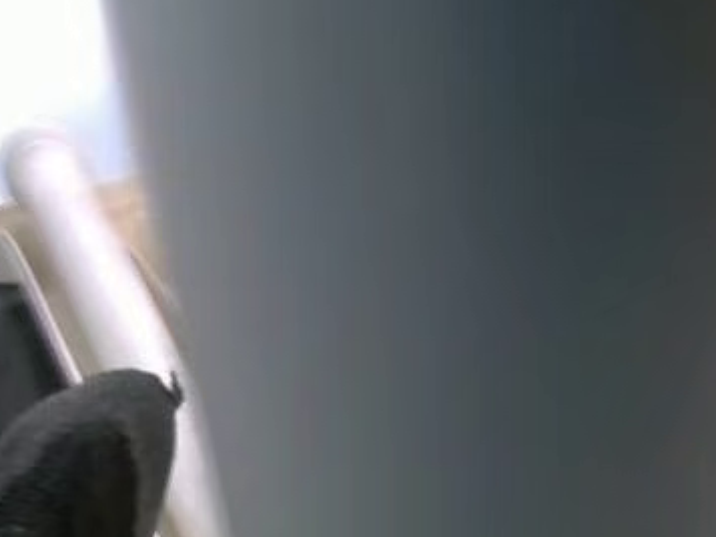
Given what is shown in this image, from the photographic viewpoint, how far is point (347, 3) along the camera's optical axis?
0.04m

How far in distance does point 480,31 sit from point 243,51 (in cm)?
1.6

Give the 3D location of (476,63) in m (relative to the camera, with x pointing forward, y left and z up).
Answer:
(0.041, -0.006, 0.010)

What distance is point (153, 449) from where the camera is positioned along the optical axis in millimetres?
84

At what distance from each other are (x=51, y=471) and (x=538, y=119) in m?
0.05

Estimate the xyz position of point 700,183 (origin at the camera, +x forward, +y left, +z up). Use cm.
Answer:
(4.1, -1.7, 0.4)

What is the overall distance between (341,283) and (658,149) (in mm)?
19

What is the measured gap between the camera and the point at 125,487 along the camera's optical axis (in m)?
0.08

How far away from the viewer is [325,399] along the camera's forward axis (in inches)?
2.14

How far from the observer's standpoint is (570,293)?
0.141 feet

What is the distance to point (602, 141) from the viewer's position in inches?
1.58

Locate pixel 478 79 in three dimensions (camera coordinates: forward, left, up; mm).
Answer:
(41, -6, 9)

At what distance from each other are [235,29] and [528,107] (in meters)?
0.02

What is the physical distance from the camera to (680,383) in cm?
4.4

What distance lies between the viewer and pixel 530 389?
0.05 metres

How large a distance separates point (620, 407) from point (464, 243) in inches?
0.49

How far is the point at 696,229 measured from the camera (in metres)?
0.04
